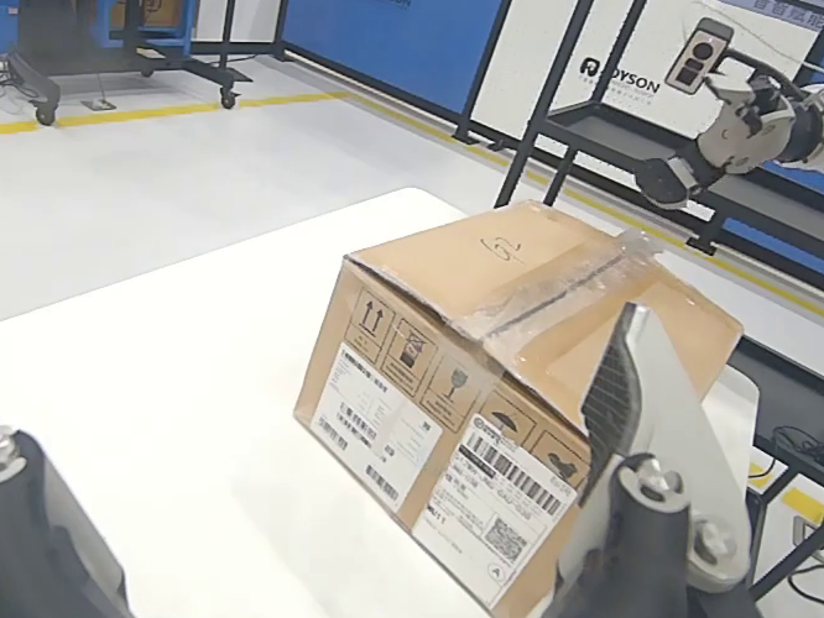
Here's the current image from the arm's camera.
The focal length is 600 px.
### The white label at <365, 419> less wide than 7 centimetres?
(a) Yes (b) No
b

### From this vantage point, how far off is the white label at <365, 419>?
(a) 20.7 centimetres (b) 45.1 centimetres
b

